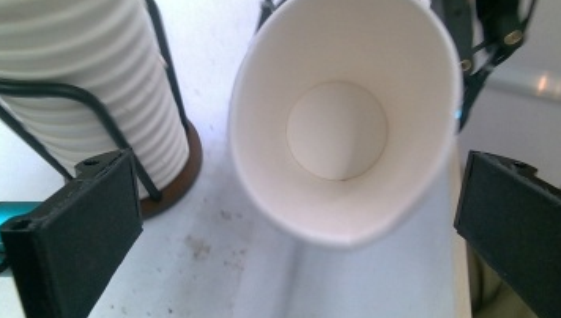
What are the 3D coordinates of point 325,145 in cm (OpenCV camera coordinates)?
(2.0, -0.6, 15.9)

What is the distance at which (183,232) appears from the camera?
0.248 metres

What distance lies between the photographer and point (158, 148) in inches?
8.80

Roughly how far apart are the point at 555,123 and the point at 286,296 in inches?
43.69

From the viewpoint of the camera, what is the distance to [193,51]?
35.0cm

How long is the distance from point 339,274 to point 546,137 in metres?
1.021

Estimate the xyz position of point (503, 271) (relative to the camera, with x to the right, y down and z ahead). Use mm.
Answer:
(54, 27, 84)

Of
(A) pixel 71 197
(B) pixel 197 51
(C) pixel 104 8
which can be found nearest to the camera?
(A) pixel 71 197

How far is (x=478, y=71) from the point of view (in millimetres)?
161

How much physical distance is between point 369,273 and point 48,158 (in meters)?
0.229

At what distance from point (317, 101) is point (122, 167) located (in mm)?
95

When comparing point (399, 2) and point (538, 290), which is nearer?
point (538, 290)

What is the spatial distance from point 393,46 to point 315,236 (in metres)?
0.077

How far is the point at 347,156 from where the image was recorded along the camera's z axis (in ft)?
0.520

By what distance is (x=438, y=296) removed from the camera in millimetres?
229

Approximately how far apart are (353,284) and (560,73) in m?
1.227

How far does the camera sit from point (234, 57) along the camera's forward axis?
1.133 feet

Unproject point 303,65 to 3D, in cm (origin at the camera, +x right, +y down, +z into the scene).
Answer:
(0.9, -3.9, 14.2)

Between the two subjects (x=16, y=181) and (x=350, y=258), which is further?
(x=16, y=181)

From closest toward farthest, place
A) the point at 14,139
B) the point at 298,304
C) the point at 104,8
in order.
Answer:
the point at 104,8 < the point at 298,304 < the point at 14,139

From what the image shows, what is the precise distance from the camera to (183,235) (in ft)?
0.809

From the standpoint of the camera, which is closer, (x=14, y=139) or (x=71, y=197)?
(x=71, y=197)

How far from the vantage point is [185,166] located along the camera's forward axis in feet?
0.864
